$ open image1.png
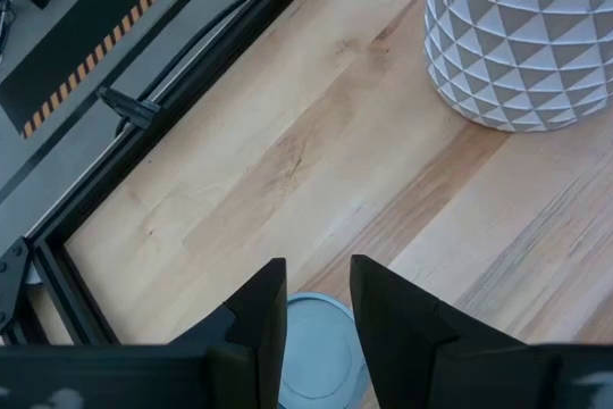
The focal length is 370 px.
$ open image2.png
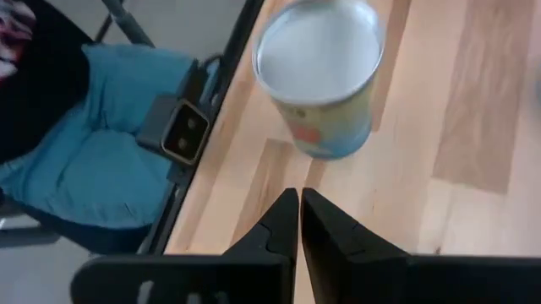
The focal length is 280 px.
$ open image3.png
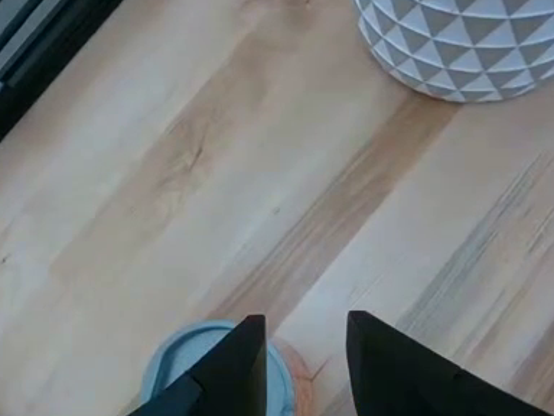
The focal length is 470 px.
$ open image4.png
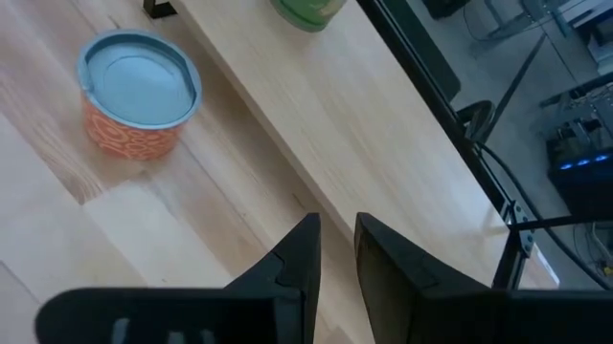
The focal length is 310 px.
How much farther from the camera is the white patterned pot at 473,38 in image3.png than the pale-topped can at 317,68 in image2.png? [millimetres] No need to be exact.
58 mm
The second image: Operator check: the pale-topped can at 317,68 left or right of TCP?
Right
